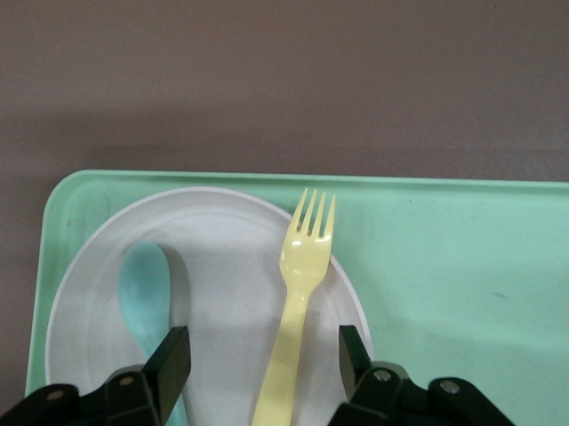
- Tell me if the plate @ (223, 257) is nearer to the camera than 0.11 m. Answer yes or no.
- no
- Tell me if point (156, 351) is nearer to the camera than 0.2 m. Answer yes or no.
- yes
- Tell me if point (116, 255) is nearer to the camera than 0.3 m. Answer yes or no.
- yes
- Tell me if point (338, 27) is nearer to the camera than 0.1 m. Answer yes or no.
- no
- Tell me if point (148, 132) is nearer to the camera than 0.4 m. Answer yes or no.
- yes
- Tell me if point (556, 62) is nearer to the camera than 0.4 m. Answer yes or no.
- yes
